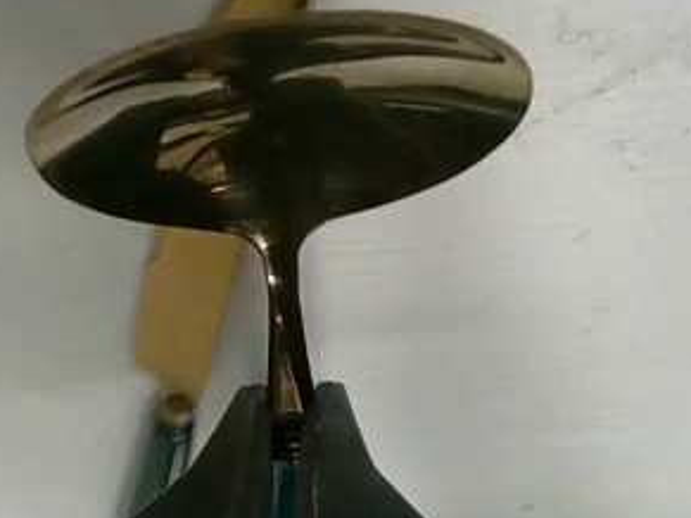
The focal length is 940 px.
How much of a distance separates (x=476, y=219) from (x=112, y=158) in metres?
0.07

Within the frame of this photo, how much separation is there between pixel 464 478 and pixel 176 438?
0.272 feet

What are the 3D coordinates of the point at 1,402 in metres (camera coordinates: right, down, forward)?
(-0.075, 0.031, 0.203)

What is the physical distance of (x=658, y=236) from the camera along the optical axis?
180 mm

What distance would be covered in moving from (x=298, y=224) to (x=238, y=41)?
0.03m

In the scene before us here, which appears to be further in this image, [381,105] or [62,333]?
[62,333]

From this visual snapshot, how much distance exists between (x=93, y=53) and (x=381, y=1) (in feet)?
0.14

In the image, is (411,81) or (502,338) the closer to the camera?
(411,81)

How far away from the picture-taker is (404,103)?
125 millimetres

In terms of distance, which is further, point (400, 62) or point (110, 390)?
point (110, 390)

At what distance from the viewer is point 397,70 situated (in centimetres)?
12.2

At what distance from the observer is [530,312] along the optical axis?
0.20 metres

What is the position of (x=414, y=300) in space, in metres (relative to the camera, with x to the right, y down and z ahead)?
(0.014, 0.008, 0.188)

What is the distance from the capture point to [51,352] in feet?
0.62

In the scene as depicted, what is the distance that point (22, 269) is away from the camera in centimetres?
17.0

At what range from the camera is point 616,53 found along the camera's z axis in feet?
0.47

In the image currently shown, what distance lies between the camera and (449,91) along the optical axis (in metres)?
0.13
